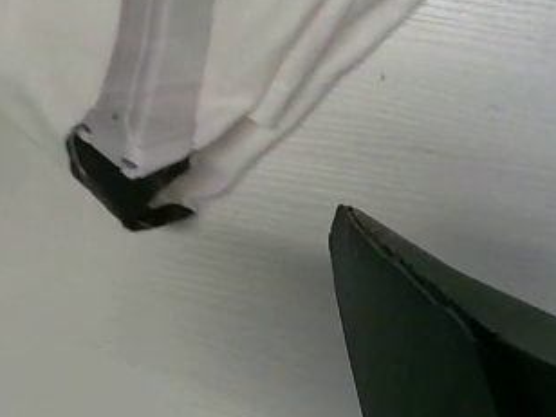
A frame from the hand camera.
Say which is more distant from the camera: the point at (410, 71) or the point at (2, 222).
point at (2, 222)
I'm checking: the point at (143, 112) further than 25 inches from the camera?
no
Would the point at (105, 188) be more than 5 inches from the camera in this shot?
yes
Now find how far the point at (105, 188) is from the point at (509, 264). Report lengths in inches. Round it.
6
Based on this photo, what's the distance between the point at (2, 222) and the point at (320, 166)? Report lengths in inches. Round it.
6
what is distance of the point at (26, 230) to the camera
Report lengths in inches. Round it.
13
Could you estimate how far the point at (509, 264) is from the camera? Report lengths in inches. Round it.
11
